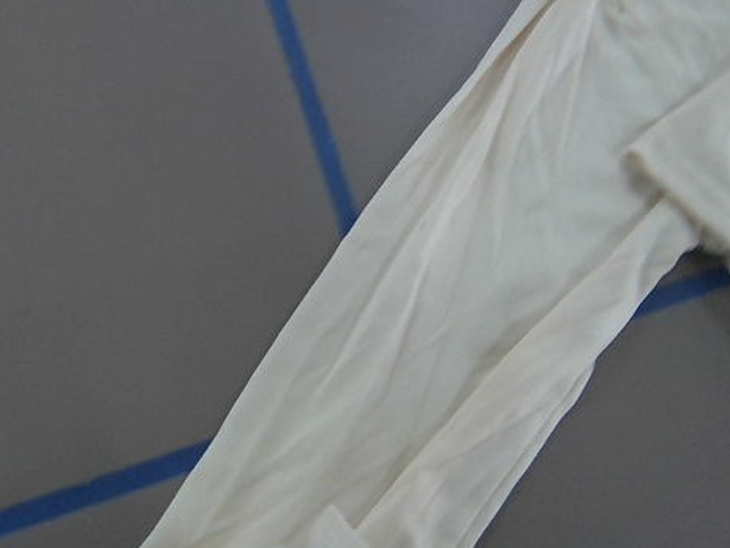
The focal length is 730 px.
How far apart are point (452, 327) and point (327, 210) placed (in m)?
0.078

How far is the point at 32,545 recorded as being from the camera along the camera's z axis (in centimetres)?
28.9

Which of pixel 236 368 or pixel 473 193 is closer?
pixel 236 368

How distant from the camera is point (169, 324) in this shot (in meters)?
0.317

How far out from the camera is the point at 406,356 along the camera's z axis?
1.053 feet

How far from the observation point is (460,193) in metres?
0.341

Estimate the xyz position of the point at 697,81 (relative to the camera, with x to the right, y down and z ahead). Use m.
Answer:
(0.168, -0.098, 0.374)

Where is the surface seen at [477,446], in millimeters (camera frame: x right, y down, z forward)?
(47, 72, 313)

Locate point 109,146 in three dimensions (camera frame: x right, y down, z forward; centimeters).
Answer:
(-11.9, -6.0, 33.8)

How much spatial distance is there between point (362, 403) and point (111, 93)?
18.7 cm

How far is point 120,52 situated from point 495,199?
193 mm

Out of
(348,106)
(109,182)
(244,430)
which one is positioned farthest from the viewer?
(348,106)

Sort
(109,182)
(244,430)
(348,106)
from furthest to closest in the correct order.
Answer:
(348,106)
(109,182)
(244,430)

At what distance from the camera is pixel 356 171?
34.5 centimetres

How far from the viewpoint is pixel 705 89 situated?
1.223 feet

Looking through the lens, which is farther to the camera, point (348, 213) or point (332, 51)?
point (332, 51)

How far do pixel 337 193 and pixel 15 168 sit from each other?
5.82 inches

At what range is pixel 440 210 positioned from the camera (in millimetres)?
338

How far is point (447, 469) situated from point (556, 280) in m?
0.099

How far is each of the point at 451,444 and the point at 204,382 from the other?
107mm

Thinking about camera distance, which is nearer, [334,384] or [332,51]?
[334,384]

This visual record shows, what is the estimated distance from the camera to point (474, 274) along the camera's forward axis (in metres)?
0.334

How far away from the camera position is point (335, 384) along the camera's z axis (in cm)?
31.4
